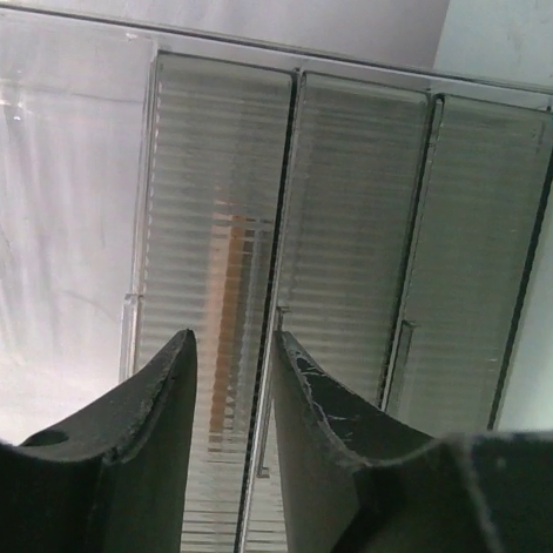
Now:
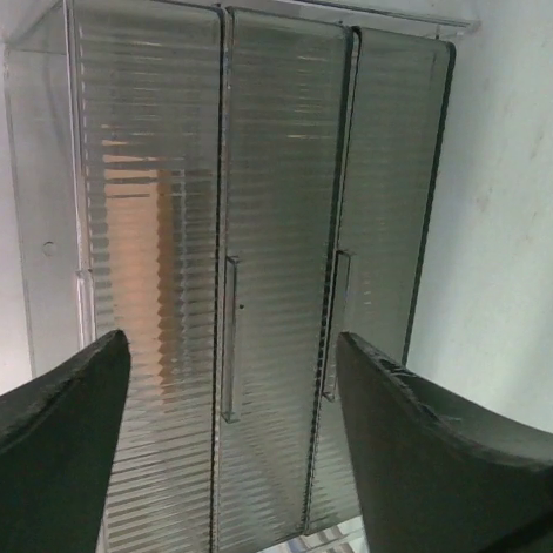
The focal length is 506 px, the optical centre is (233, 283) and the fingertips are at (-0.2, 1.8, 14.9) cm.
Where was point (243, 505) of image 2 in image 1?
out of view
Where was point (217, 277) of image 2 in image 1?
[265, 324]
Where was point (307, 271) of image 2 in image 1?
[362, 335]
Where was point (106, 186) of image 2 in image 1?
[172, 222]
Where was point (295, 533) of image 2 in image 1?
out of view
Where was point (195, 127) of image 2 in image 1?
[262, 178]
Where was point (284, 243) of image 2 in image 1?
[341, 302]
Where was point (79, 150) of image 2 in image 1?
[146, 187]
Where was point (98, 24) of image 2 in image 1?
[178, 81]
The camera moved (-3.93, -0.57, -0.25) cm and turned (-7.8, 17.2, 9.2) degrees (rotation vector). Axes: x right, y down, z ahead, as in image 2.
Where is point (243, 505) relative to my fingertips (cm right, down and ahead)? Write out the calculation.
Same point in image 1: out of view, so can't triangulate
Depth by eye ≈ 23.4 cm
Right of the camera = (x − centre x) × depth / focal length = (243 − 233) × 23.4 / 506 = 0.5 cm
Down from the camera = (y − centre y) × depth / focal length = (505 − 283) × 23.4 / 506 = 10.3 cm
From the fingertips = (right, down, depth) − fingertips = (0.5, 10.3, 23.4) − (-0.2, 1.8, 14.9) = (0.7, 8.5, 8.5) cm
Would closing now pinch that exact spot? no
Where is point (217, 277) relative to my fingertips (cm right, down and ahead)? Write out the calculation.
Same point in image 1: (265, 324)
Lens distortion: small
With the camera's turn undone = (265, 324) rotated by (7.8, -17.2, -9.2) degrees = (112, 262)
Disparity in x = 112 − 217 = -105 px
Pixels from centre = 112 − 233 = -121 px
Depth = (focal length × move right − pixels from centre × move ahead) / disparity = (506 × (-3.93) − (-121) × (-0.25)) / (-105) = (-1988.58 − 30.25) / (-105) = -2018.83 / (-105) = 19.2 cm
Right of the camera = (x − centre x) × depth / focal length = (217 − 233) × 19.2 / 506 = -0.6 cm
Down from the camera = (y − centre y) × depth / focal length = (277 − 283) × 19.2 / 506 = -0.2 cm
From the fingertips = (right, down, depth) − fingertips = (-0.6, -0.2, 19.2) − (-0.2, 1.8, 14.9) = (-0.4, -2.0, 4.3) cm
Would closing now pinch that exact spot? no
